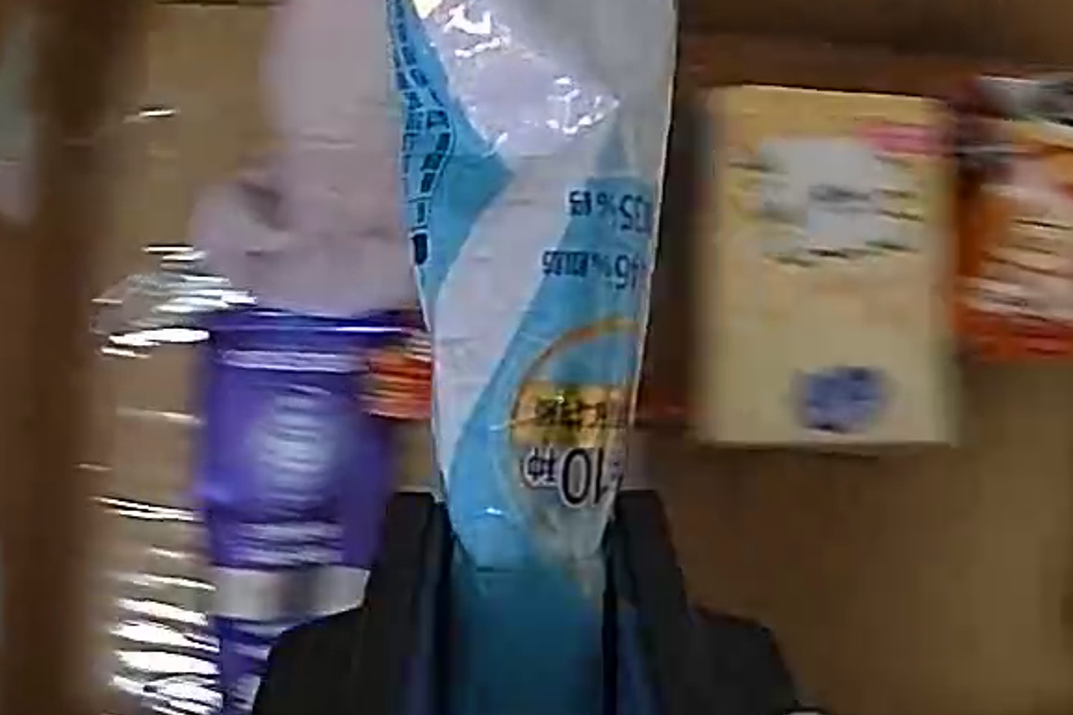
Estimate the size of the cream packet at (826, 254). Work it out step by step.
Physical span ≈ 8.9 cm
Endpoints: (820, 451), (831, 91)
Apparent span = √((831 − 820)² + (451 − 91)²) = 360 px
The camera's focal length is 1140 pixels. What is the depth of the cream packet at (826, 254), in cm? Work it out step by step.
Distance = focal length × physical span / apparent span = 1140 × 8.9 / 360 = 28.2 cm
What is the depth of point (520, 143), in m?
0.11
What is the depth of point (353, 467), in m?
0.28
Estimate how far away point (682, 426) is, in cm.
29.4
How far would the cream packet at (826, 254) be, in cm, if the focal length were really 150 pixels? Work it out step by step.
Distance = focal length × physical span / apparent span = 150 × 8.9 / 360 = 3.7 cm
